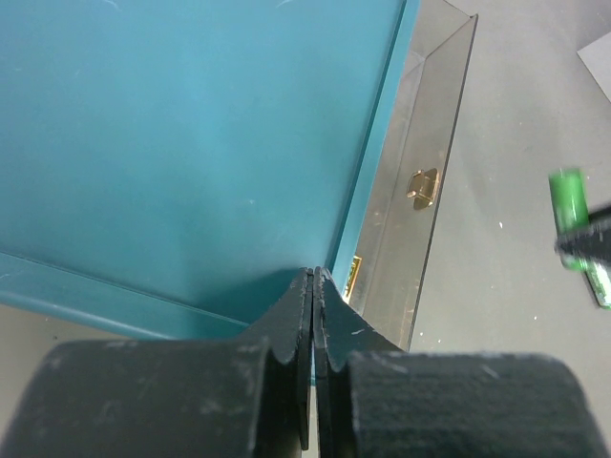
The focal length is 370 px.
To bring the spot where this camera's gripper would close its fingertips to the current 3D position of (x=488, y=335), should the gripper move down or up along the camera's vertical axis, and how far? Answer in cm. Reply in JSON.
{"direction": "down", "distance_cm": 8.7}

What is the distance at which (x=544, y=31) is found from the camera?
0.473m

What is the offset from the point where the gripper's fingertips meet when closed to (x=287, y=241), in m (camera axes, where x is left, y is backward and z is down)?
(0.010, -0.005, -0.014)

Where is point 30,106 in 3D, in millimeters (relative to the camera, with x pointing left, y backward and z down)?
(103, -135, -45)

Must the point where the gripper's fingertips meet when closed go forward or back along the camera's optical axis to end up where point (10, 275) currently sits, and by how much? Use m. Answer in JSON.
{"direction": "back", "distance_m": 0.026}

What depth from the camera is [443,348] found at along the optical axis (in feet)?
1.156

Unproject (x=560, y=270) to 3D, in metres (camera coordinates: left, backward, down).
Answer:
(-0.285, -0.419, 0.046)

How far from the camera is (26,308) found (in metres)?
0.126

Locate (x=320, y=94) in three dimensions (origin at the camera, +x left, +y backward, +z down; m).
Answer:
(-0.005, -0.174, -0.063)

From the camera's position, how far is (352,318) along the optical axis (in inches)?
3.84

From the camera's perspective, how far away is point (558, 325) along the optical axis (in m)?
0.406

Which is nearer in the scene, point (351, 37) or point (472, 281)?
point (351, 37)

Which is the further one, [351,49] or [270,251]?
[351,49]

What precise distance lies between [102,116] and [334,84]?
101 millimetres

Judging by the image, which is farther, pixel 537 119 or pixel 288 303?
pixel 537 119

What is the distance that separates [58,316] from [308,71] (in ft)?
0.471

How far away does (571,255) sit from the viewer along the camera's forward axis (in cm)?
24.1

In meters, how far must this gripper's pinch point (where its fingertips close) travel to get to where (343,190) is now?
0.042

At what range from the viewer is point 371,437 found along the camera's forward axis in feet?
0.103

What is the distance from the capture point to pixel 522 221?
0.411 metres

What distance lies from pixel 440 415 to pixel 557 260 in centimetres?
47.3

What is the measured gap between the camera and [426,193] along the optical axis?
31.3 cm

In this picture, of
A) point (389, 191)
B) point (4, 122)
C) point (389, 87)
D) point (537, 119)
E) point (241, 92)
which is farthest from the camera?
point (537, 119)

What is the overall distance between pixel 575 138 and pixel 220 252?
0.500 m

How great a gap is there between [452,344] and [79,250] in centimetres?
33.0

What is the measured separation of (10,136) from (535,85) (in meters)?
0.519

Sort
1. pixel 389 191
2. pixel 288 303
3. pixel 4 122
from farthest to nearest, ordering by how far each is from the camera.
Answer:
pixel 389 191, pixel 4 122, pixel 288 303
